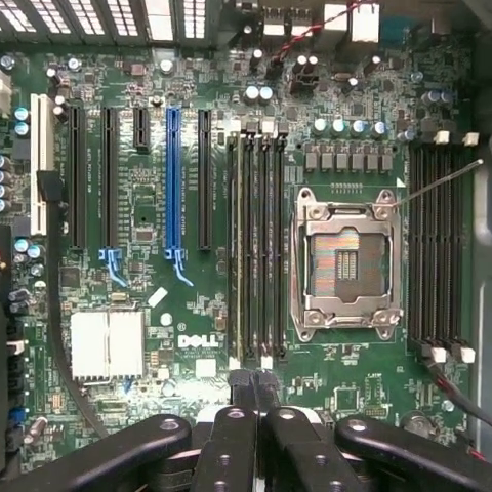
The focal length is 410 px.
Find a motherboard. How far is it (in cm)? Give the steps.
Location: (238, 236)
Edges: (12, 258), (469, 246)
Apparent size = √((469 − 12)² + (258 − 246)²) = 457 px
Physical size ≈ 30.3 cm
Distance from the camera = focal length × physical size / apparent size = 410 × 30.3 / 457 = 27.2 cm
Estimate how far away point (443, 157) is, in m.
0.275
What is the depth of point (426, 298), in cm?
27.3
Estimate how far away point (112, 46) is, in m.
0.260
